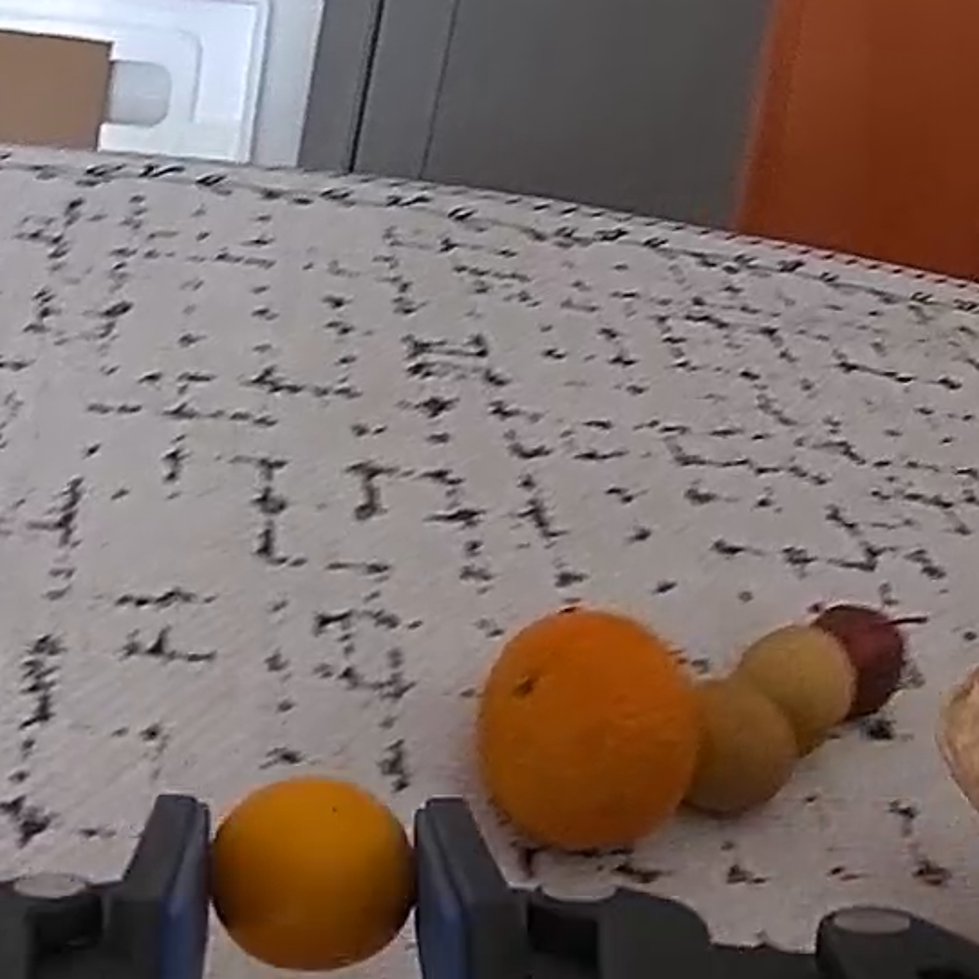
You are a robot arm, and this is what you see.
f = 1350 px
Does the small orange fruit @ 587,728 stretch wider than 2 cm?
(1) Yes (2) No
(1)
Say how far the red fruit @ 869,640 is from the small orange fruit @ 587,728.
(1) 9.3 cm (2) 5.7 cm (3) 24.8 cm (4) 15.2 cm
(1)
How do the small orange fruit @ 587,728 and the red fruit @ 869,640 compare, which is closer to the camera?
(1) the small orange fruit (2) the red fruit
(1)
